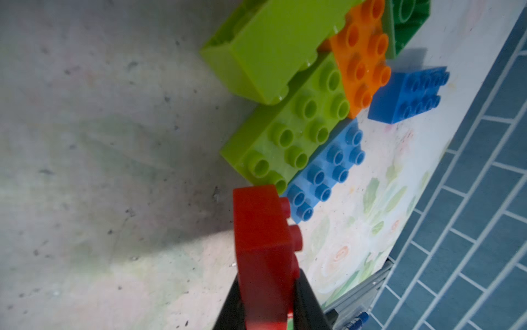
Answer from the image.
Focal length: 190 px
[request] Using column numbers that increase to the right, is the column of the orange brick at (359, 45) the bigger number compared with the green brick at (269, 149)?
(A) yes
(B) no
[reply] (A)
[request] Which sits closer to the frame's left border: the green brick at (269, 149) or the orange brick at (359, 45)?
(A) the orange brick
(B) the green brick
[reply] (B)
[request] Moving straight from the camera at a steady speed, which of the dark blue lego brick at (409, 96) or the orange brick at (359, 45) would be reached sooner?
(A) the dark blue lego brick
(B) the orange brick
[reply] (B)
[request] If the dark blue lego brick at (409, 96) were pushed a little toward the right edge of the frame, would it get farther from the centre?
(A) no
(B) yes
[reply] (B)
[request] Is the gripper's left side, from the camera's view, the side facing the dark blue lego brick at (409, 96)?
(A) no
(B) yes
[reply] (A)
